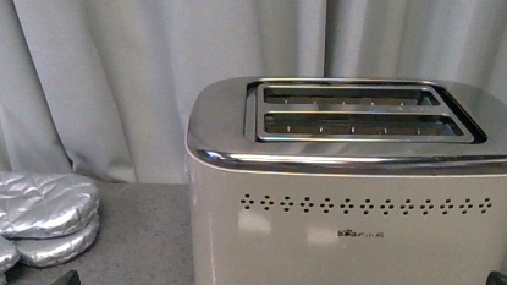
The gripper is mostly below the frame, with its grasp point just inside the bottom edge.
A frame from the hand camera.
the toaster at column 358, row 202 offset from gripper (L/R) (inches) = right 3
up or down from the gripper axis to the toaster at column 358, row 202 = down
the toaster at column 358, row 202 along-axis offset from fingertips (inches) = 8
